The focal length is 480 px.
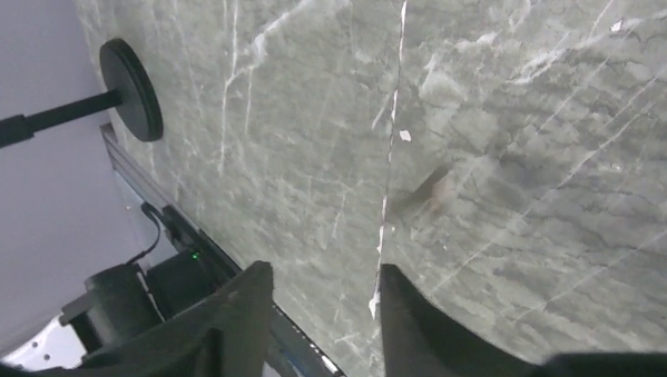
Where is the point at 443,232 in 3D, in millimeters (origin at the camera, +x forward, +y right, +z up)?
(241, 55, -22)

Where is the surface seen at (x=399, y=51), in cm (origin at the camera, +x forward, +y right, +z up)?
(21.7, 2.9, 6.1)

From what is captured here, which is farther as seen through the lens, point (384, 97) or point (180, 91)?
point (180, 91)

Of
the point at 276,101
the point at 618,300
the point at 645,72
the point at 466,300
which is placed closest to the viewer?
the point at 645,72

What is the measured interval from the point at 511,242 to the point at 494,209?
17mm

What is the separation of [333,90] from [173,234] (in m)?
0.404

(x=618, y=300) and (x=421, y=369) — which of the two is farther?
(x=618, y=300)

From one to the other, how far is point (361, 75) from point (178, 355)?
0.190m

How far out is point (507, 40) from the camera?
0.574 feet

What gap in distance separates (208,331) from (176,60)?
36.5 cm

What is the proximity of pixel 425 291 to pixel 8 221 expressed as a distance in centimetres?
66.7

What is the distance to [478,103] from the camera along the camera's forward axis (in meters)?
0.195

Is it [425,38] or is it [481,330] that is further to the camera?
[481,330]

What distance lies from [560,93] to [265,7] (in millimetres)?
178

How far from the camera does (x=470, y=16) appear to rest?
0.597ft

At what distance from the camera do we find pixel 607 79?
0.503 feet

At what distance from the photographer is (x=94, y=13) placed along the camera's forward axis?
53.1cm

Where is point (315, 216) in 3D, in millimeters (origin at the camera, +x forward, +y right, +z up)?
(335, -12, -20)

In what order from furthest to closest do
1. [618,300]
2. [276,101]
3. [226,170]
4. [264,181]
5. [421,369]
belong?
[226,170], [264,181], [276,101], [618,300], [421,369]

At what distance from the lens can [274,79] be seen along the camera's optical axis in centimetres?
30.5

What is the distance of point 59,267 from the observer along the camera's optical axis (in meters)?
0.778

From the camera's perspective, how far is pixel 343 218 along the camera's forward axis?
309mm

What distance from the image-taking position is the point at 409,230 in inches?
10.32
